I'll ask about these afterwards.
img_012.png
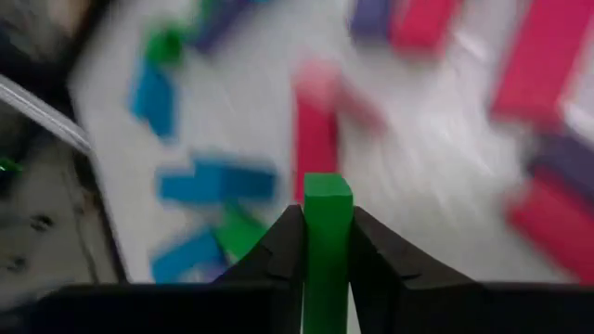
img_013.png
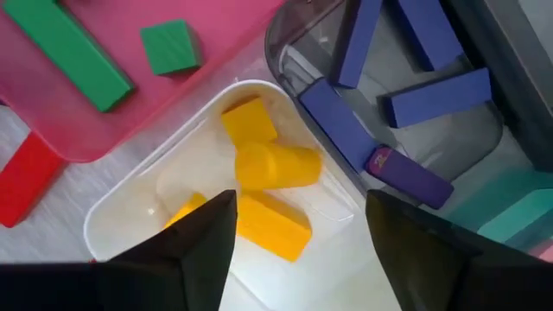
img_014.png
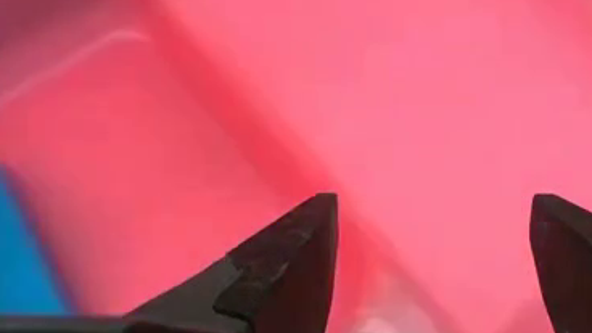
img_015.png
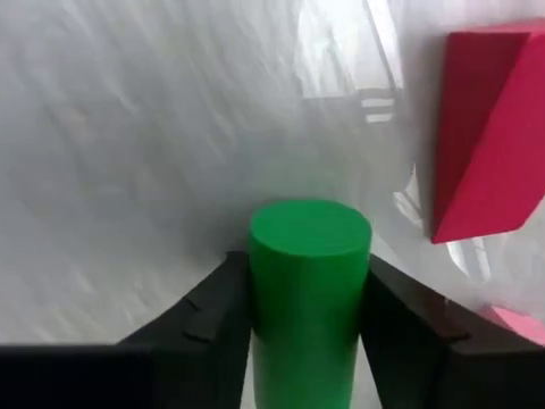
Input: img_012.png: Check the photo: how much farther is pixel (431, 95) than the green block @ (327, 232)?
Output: About 0.09 m further away.
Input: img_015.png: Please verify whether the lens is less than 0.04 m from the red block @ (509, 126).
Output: No
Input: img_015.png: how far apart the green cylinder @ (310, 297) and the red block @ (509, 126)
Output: I'd say 0.06 m.
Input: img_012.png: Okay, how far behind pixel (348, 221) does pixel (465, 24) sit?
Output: About 0.08 m further away.
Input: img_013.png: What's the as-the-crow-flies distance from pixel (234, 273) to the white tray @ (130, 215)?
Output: Estimated: 0.11 m.
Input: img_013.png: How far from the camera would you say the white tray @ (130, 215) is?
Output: Its depth is about 0.19 m.
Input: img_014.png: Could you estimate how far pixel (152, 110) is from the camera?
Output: 0.24 m from the camera.
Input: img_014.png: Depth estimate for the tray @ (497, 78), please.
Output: That's 0.23 m.
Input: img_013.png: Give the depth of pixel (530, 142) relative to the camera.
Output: Roughly 0.22 m.
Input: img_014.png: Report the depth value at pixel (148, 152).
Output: Close to 0.24 m.
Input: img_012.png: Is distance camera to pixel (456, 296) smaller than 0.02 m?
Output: No
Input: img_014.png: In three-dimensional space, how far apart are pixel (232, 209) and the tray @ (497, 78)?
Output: About 0.13 m, straight-line.
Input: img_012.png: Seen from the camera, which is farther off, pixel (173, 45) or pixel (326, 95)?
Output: That's pixel (173, 45).
